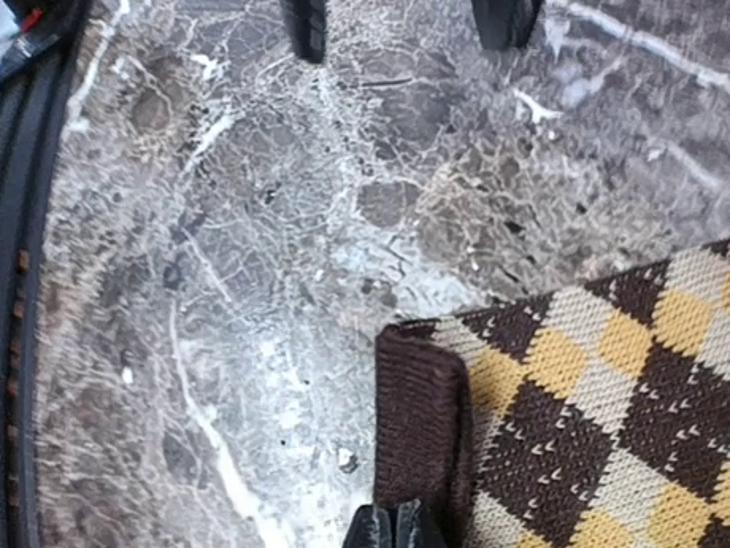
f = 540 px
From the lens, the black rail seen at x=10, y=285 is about 7 inches away.
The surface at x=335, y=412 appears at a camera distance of 5 inches.
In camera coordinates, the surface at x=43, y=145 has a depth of 9 inches.
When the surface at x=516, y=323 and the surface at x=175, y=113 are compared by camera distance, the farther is the surface at x=175, y=113.
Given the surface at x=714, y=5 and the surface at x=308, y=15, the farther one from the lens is the surface at x=714, y=5.
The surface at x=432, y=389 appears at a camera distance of 4 inches.
